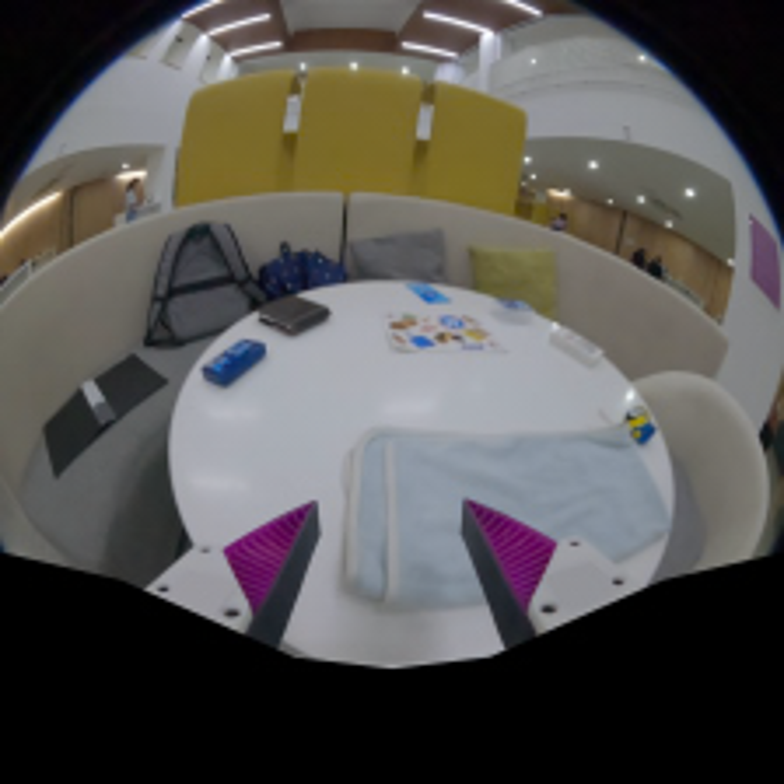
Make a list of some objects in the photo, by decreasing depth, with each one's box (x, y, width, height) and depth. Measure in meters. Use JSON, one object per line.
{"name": "gray cushion", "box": [350, 231, 94, 53], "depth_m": 1.188}
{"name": "yellow green cushion", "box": [469, 245, 87, 73], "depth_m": 1.179}
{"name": "dark blue bag", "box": [259, 242, 87, 59], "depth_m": 1.063}
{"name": "gray backpack", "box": [144, 224, 122, 122], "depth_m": 0.903}
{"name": "blue card", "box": [406, 284, 42, 20], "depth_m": 0.726}
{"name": "sticker sheet", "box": [388, 312, 116, 42], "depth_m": 0.539}
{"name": "blue pencil case", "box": [203, 340, 63, 45], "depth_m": 0.403}
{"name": "light blue towel", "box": [346, 427, 326, 182], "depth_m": 0.249}

